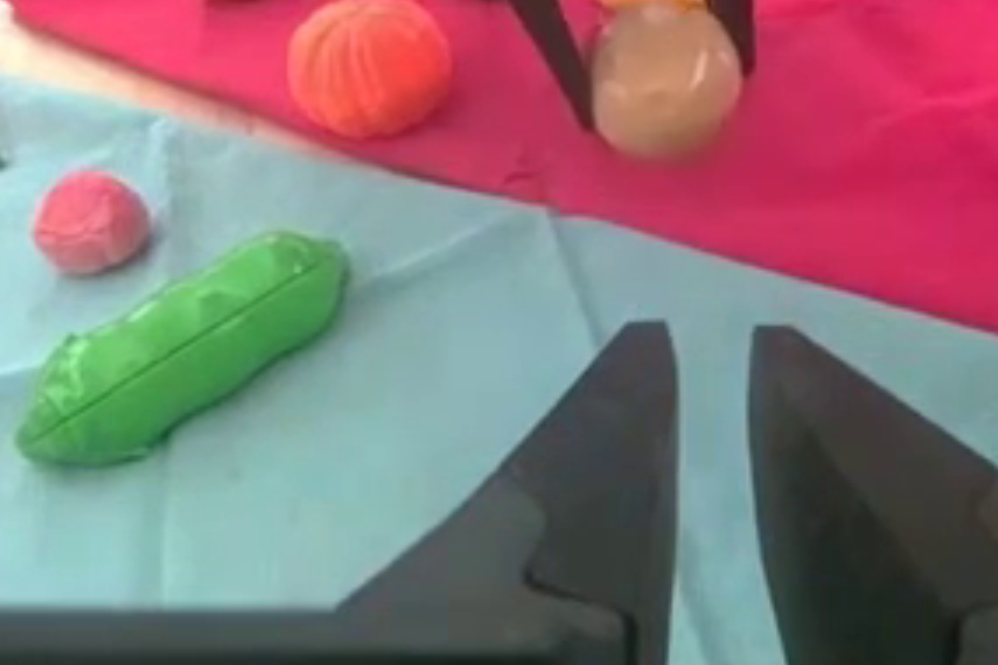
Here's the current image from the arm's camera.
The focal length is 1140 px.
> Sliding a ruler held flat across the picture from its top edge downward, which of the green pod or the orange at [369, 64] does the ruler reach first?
The orange
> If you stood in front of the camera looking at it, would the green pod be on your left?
No
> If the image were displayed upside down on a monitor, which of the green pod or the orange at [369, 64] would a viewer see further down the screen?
The orange
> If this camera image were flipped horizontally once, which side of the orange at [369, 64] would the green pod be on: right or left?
Right
